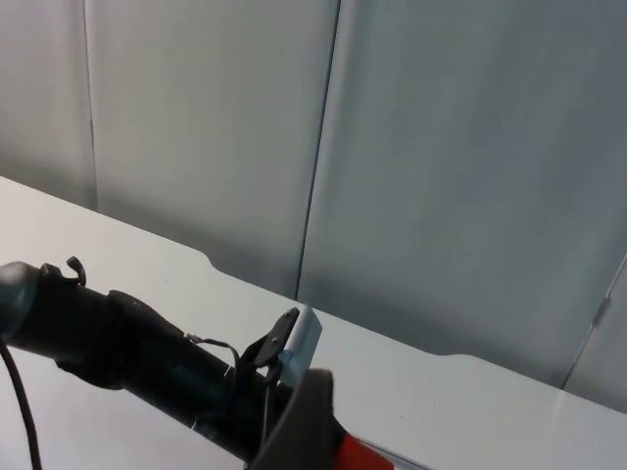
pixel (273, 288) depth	94 centimeters.
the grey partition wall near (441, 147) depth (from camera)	72 centimeters.
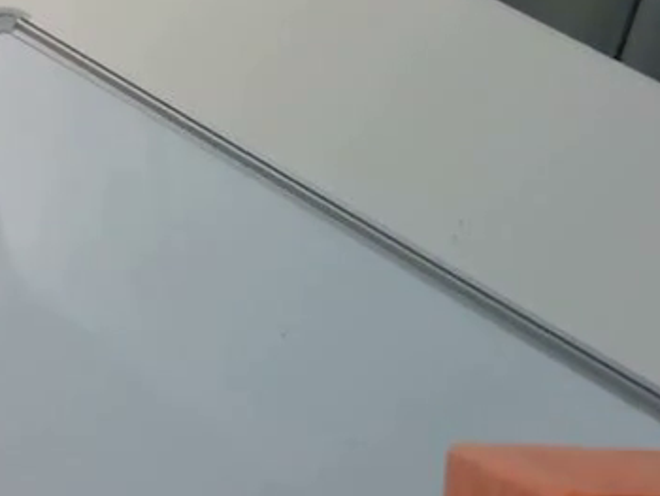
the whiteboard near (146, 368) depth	53 centimeters.
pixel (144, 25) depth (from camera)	69 centimeters.
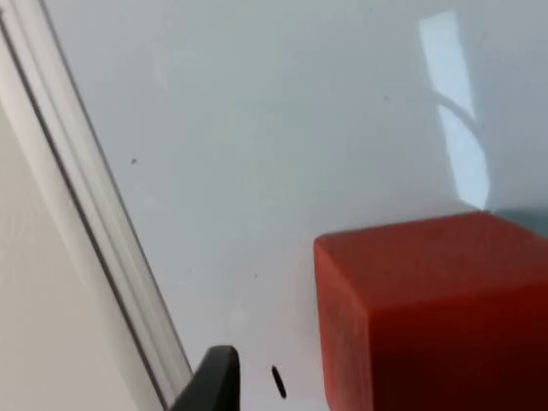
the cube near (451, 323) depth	13 centimeters.
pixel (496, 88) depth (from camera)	19 centimeters.
